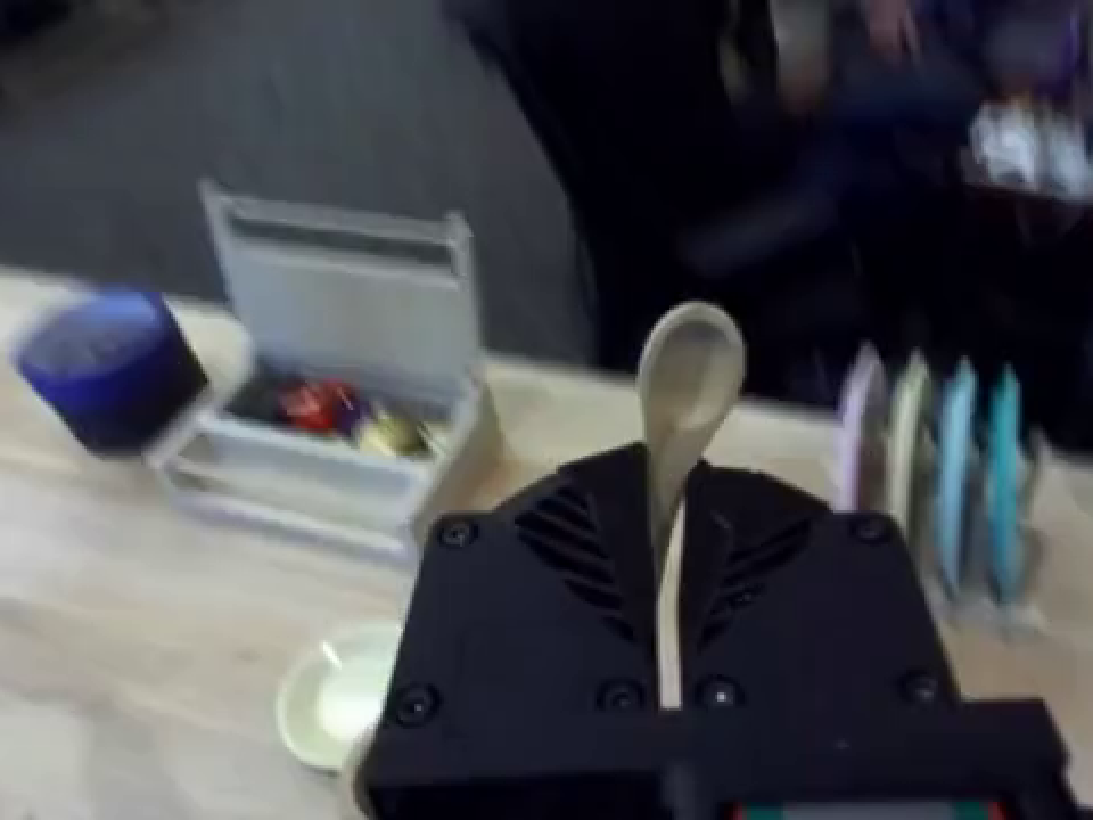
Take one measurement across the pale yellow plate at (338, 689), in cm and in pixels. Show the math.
Real size ≈ 7.7 cm
Edges: (303, 764), (360, 622)
Size in the image = √((360 - 303)² + (764 - 622)²) = 153 px
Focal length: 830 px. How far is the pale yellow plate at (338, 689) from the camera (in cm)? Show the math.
Distance = focal length · real size / size in the image = 830 · 7.7 / 153 = 41.8 cm
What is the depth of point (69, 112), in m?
3.286
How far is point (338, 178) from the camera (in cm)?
277.5
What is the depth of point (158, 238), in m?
2.566
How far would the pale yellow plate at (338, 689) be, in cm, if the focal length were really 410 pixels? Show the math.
Distance = focal length · real size / size in the image = 410 · 7.7 / 153 = 20.6 cm
